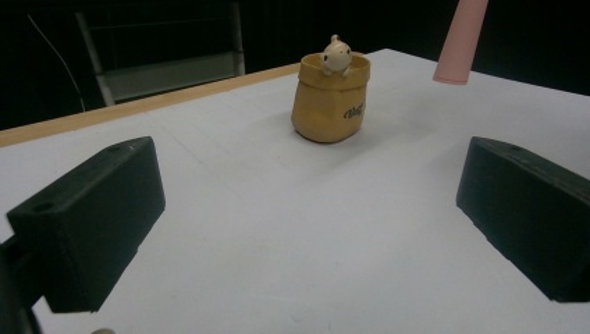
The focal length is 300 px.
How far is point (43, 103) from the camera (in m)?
1.375
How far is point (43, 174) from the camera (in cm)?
27.1
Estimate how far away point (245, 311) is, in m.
0.171
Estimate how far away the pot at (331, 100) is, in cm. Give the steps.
Real span ~ 10.2 cm
Edges: (323, 142), (339, 38)
Span in pixels = sqrt((339 - 323)**2 + (142 - 38)**2) = 105 px
Depth = focal length * real span / span in pixels = 300 * 10.2 / 105 = 29.1 cm
